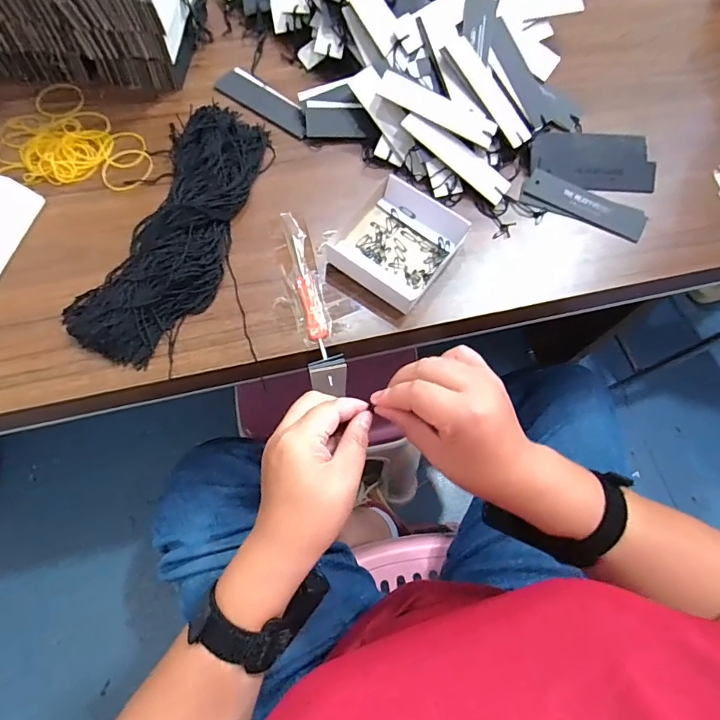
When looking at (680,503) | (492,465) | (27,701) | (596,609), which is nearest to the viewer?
(596,609)

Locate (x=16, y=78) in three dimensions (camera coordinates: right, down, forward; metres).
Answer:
(-0.381, -0.312, 0.508)

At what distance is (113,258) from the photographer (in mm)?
431

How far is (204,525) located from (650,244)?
0.552 m

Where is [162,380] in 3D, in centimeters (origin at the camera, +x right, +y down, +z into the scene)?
(-16.9, 1.8, 39.3)

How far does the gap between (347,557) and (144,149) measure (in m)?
0.514

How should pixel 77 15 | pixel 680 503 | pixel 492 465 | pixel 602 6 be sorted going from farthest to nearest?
pixel 680 503
pixel 602 6
pixel 77 15
pixel 492 465

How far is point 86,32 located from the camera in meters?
0.455

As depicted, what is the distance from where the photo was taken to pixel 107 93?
1.690ft

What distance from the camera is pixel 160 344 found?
0.401 metres

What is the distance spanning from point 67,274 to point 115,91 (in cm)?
24.1

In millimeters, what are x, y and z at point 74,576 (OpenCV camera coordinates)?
(-626, 474, 1011)

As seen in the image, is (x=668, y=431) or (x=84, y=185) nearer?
(x=84, y=185)

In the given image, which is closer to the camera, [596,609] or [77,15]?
[596,609]

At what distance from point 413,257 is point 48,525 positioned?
1.072 metres

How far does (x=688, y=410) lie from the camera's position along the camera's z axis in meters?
1.169

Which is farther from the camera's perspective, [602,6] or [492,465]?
[602,6]

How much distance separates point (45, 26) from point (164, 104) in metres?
0.119

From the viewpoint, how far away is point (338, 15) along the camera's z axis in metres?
0.501

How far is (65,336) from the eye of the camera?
401 mm

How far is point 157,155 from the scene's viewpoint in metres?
0.483

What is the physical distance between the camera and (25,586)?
1009 millimetres

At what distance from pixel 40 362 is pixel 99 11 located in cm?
33.4
